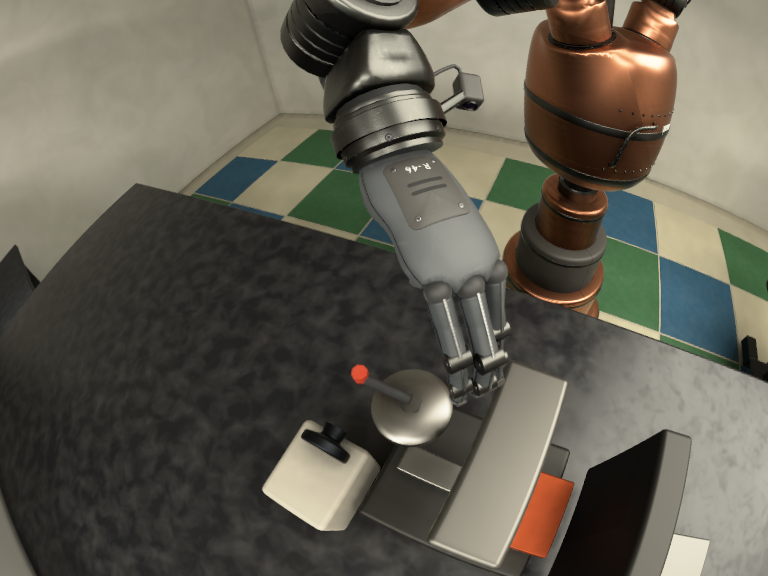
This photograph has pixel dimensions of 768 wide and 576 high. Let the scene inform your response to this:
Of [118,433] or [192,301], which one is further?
[192,301]

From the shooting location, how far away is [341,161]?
2.69 m

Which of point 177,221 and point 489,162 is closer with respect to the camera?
point 177,221

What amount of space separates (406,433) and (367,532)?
0.23m

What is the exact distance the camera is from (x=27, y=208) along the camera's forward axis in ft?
5.16

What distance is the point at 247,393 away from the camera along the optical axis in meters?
0.60

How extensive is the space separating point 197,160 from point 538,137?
10.359ft

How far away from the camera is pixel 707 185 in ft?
6.08

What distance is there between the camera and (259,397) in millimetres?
590

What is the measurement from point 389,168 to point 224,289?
2.318 feet

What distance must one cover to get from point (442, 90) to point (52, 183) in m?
3.19

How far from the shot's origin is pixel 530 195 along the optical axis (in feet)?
7.07

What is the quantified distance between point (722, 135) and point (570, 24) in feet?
7.87

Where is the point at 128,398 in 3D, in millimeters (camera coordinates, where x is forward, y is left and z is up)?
(609, 564, -244)

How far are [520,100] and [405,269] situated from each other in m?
2.79

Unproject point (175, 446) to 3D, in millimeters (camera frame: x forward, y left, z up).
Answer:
(538, 393, -299)

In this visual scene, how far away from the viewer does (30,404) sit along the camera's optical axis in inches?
24.01

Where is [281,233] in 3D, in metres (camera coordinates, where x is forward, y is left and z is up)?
(0.863, 0.260, 0.138)

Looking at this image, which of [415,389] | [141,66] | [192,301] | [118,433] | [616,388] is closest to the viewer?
[415,389]

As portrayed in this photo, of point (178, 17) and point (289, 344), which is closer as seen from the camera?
point (289, 344)

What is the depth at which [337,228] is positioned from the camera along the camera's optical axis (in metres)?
2.17

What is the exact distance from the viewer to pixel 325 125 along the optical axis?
319.7 cm

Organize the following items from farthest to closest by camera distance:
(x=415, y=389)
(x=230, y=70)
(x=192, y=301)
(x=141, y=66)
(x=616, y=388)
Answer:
(x=230, y=70) → (x=141, y=66) → (x=192, y=301) → (x=616, y=388) → (x=415, y=389)
